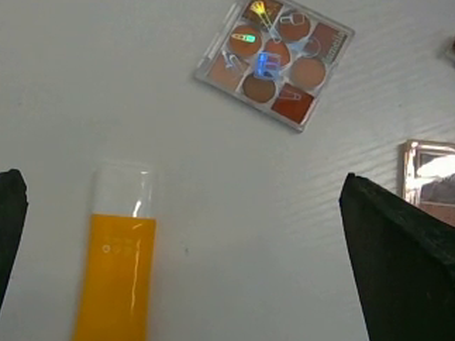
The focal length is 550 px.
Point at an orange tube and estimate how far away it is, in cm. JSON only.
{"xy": [113, 282], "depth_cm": 28.9}
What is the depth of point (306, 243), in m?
0.30
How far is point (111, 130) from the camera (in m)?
0.32
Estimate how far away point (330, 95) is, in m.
0.32
